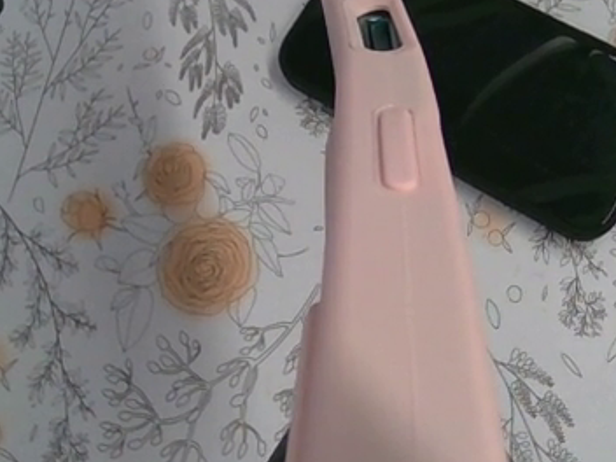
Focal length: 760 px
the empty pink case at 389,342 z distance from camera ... 2.5 in
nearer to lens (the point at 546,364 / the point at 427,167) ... The point at 427,167
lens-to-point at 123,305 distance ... 12.2 in
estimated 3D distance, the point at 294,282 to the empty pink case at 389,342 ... 9.3 in
